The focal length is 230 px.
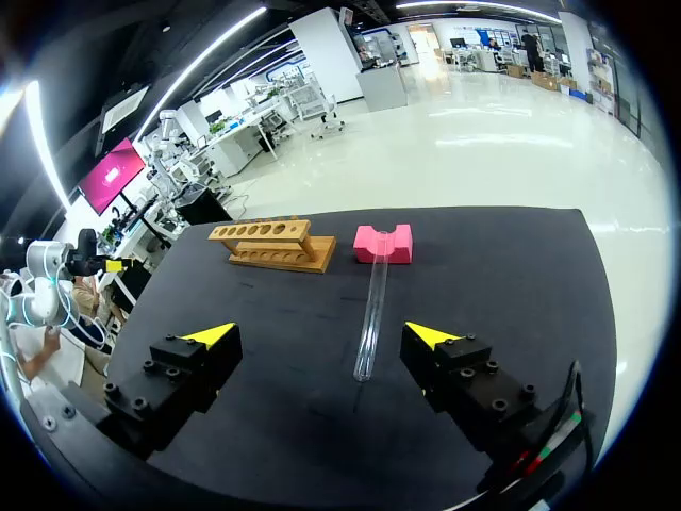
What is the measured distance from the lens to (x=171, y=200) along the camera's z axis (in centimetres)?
247.8

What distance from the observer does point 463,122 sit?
2071 millimetres

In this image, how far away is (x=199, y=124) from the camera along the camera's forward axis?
185.37 inches

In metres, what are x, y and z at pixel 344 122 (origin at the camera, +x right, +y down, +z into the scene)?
(0.275, -2.025, 3.238)

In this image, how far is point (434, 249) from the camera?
0.997ft

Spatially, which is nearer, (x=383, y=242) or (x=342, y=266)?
(x=383, y=242)

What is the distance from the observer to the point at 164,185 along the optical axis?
8.526 feet

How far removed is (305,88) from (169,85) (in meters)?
3.615

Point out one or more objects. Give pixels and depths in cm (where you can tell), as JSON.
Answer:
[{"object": "rack", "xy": [270, 245]}, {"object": "pink block", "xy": [402, 244], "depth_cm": 28.7}]

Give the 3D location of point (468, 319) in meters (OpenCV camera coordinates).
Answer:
(0.168, 0.086, 0.220)

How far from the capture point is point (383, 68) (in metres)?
2.602

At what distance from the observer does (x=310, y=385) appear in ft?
0.790

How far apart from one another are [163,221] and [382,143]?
269.8 centimetres

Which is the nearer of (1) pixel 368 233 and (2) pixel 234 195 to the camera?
(1) pixel 368 233

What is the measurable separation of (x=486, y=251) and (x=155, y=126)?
7.223 m

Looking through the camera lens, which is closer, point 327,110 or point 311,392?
point 311,392

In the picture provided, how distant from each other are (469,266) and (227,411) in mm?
405

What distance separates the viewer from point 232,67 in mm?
4129
